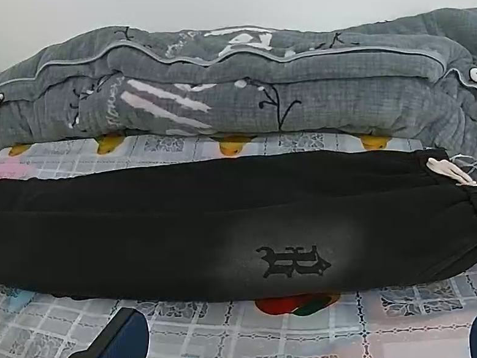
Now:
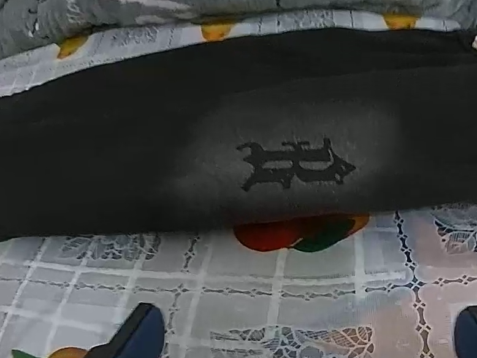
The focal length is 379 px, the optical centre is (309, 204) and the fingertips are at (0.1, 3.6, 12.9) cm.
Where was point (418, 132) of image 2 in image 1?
[373, 241]
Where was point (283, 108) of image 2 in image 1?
[285, 223]
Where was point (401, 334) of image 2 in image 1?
out of view
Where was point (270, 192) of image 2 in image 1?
[279, 279]
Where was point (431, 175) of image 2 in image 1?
[379, 269]
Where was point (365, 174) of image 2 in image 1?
[337, 269]
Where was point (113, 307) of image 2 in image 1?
[180, 345]
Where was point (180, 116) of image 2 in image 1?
[215, 225]
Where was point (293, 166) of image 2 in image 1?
[293, 264]
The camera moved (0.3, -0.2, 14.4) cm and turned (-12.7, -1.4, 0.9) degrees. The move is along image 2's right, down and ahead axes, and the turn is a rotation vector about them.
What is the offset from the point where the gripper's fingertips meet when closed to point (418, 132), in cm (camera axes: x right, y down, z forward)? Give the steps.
In image 1: (373, 241)
Lens distortion: too large to triangulate
Estimated depth ≈ 24.2 cm
Right of the camera ≈ 7.2 cm
Down from the camera ≈ -4.8 cm
From the fingertips = (right, down, depth) - fingertips = (7.2, -4.8, 24.2) - (0.1, 3.6, 12.9) = (7.1, -8.4, 11.3) cm
Would closing now pinch that exact spot? no
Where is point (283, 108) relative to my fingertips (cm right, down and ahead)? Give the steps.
In image 1: (285, 223)
Lens distortion: small
With the camera's turn undone = (285, 223) rotated by (12.7, 1.4, -0.9) degrees = (294, 139)
Disparity in y = 139 - 108 = 31 px
Pixels from centre = 139 - 204 = -65 px
Depth = (focal length · move down - pixels from centre · move ahead) / disparity = (379 · (-0.2) - (-65) · 14.4) / 31 = (-75.8 - (-936)) / 31 = 860.2 / 31 = 27.7 cm
Right of the camera ≈ -1.9 cm
Down from the camera ≈ -7.2 cm
From the fingertips = (right, down, depth) - fingertips = (-1.9, -7.2, 27.7) - (0.1, 3.6, 12.9) = (-2.0, -10.8, 14.8) cm
Would closing now pinch that exact spot? no
